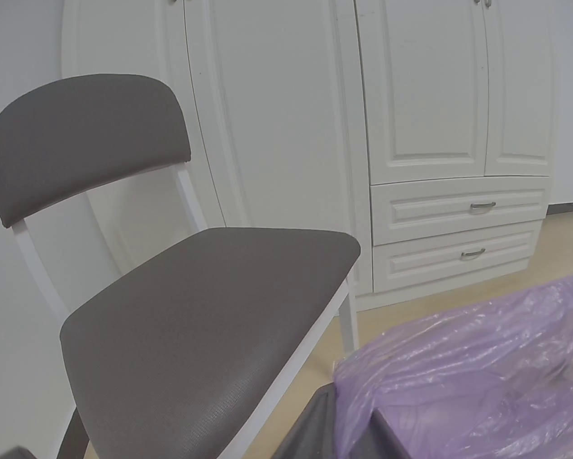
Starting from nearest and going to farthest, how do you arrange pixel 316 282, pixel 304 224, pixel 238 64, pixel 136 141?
1. pixel 316 282
2. pixel 136 141
3. pixel 238 64
4. pixel 304 224

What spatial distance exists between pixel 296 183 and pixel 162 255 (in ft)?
1.17

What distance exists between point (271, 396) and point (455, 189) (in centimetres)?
71.8

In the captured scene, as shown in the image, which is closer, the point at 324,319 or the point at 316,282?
the point at 316,282

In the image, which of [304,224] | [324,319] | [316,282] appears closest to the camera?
[316,282]

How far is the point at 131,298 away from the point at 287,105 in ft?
1.64

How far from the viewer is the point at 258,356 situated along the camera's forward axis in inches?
6.55

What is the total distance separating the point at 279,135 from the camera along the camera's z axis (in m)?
0.56

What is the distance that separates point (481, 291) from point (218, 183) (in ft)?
3.25

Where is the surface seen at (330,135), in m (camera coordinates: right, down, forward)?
(0.101, -0.234, 0.563)

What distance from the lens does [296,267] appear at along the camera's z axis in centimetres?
28.1

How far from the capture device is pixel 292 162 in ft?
1.93

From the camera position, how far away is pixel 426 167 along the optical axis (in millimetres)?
579

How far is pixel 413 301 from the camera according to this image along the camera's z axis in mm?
746

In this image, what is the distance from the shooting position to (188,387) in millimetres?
146

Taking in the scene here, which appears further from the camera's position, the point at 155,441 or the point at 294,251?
the point at 294,251

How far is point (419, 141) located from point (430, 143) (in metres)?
0.04

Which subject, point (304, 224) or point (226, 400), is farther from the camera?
point (304, 224)

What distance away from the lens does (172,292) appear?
0.947ft

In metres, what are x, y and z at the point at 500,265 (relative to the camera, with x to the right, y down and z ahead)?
(0.862, 0.116, 0.695)

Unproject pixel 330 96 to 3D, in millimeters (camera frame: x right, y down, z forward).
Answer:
(92, -322, 530)

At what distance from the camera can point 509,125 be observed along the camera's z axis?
51.2 cm

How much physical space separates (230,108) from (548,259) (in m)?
1.51
